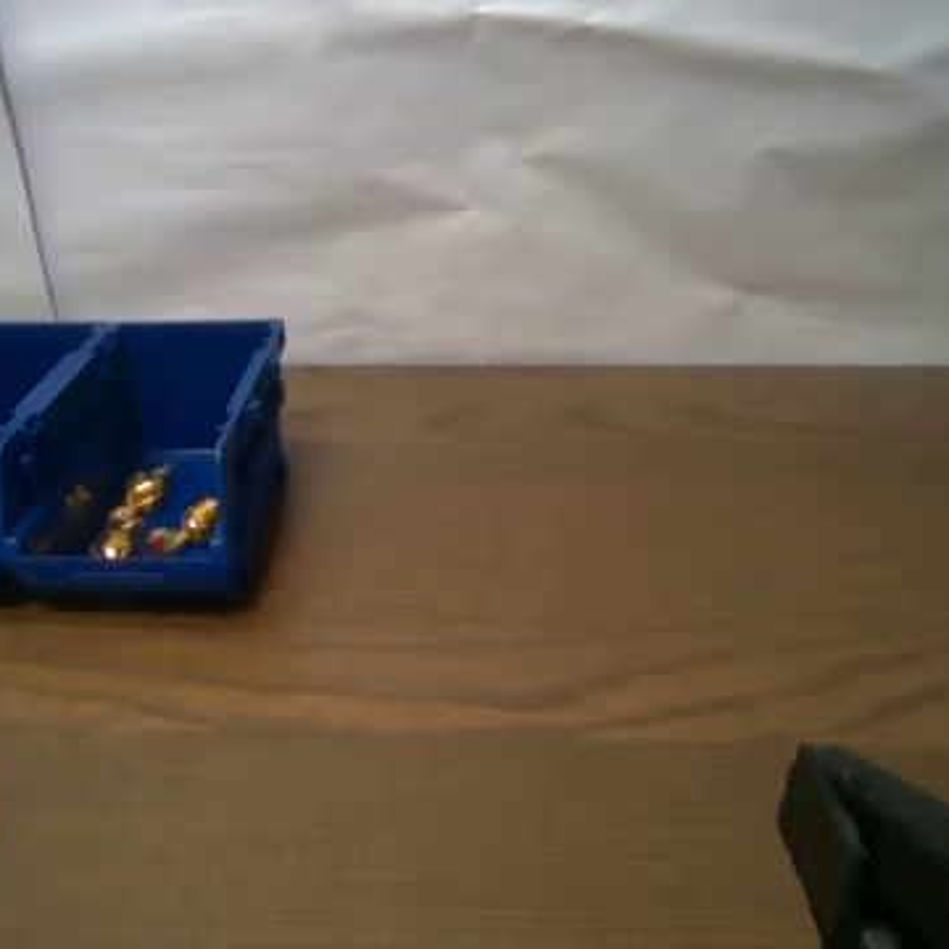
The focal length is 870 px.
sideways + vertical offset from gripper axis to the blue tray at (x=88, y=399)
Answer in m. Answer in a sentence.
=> To center the blue tray at (x=88, y=399) on the tool axis, the gripper moves 0.154m left and 0.090m down.
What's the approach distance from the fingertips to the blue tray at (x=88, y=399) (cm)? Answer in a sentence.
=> The forward offset of the blue tray at (x=88, y=399) from the gripper's fingertips along the approach axis is 31.4cm.
